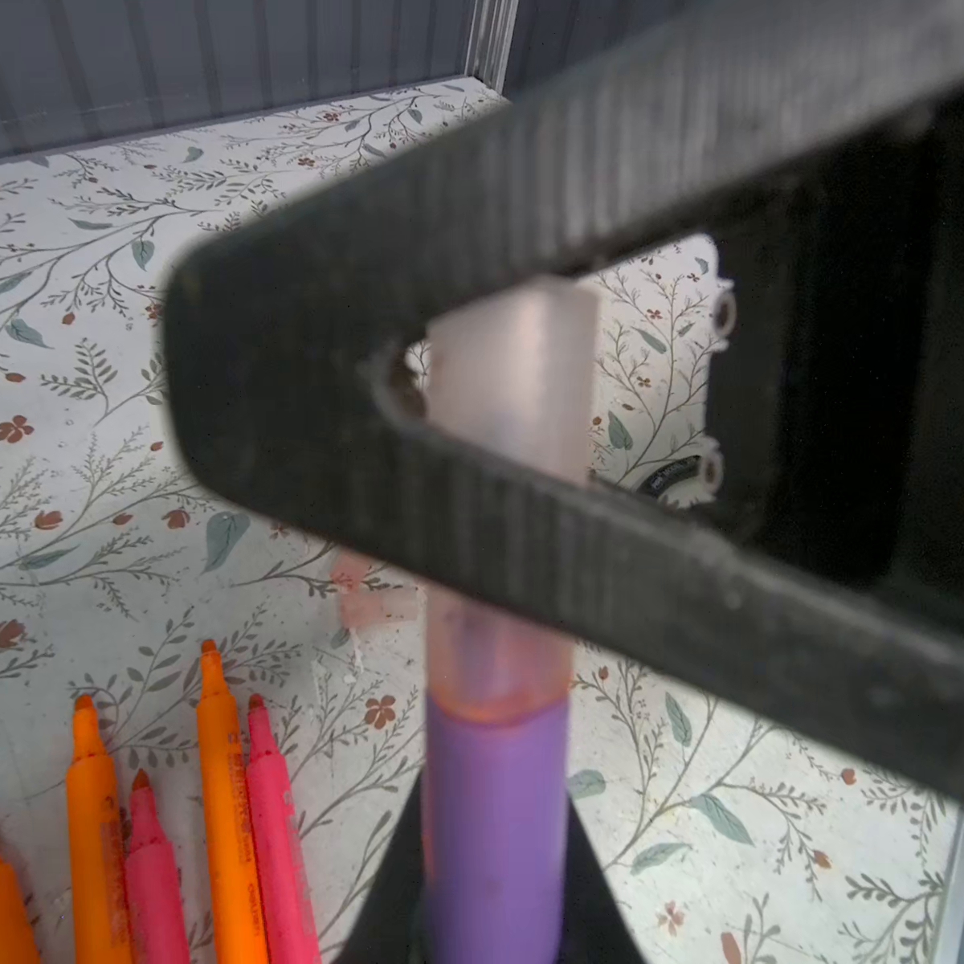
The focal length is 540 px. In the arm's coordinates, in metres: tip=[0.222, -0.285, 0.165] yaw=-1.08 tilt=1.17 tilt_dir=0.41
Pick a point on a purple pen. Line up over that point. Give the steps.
Purple pen: at (497, 818)
Going straight down, the gripper lands at: (409, 878)
Error right in the picture ≈ -0.009 m, ignoring height (the point only appears right of the landing spot because of the viewpoint)
Error up in the picture ≈ -0.012 m, ignoring height (the point only appears above the landing spot because of the viewpoint)
Picture right, in the arm's axes = (cos(yaw), sin(yaw)) = (cos(-1.08), sin(-1.08)) = (0.471, -0.882)
Picture up, in the arm's axes = (-sin(yaw), cos(yaw)) = (0.882, 0.471)
Move = error right * picture right + error up * picture up = -0.009 * (0.471, -0.882) + (-0.012) * (0.882, 0.471) = (-0.015, 0.002) m
New position = tip + move = (0.222, -0.285) + (-0.015, 0.002) = (0.207, -0.283) m
Distance to move = sqrt((-0.015)^2 + 0.002^2) = 0.015 m
Lined up before the move (within 0.02 m)? 0.015 < 0.02, so yes
